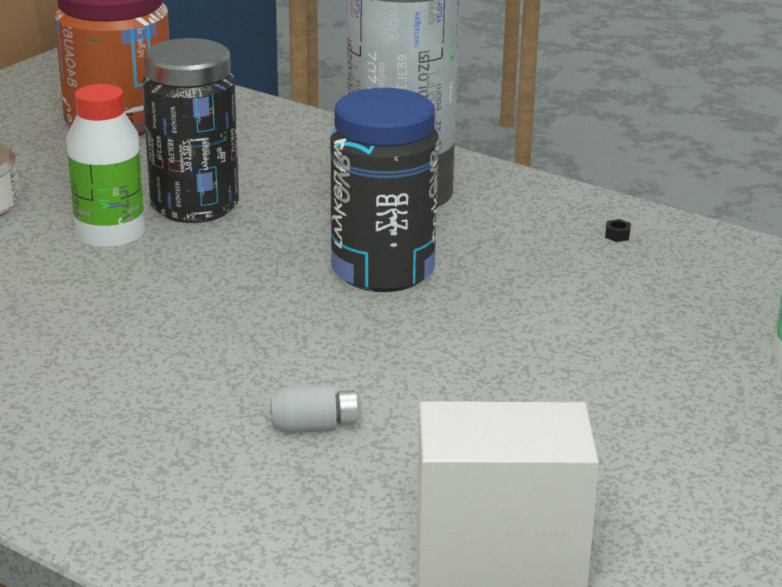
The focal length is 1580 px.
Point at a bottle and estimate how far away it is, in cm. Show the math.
Pixel: (105, 169)
Opposite edges: (98, 84), (110, 245)
Size in pixels = sqrt((110 - 98)**2 + (245 - 84)**2) = 161 px
Actual size ~ 10.5 cm
Depth = focal length * actual size / size in pixels = 1580 * 10.5 / 161 = 103.0 cm
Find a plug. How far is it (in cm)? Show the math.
Pixel: (314, 408)
Opposite edges: (271, 411), (361, 406)
Size in pixels = sqrt((361 - 271)**2 + (411 - 406)**2) = 90 px
Actual size ~ 4.8 cm
Depth = focal length * actual size / size in pixels = 1580 * 4.8 / 90 = 84.3 cm
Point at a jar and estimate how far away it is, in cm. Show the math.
Pixel: (383, 189)
Opposite edges: (384, 88), (384, 291)
Size in pixels = 291 - 88 = 203 px
Actual size ~ 12.5 cm
Depth = focal length * actual size / size in pixels = 1580 * 12.5 / 203 = 97.3 cm
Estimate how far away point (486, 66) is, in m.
3.36
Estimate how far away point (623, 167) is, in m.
2.91
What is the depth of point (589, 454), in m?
0.70
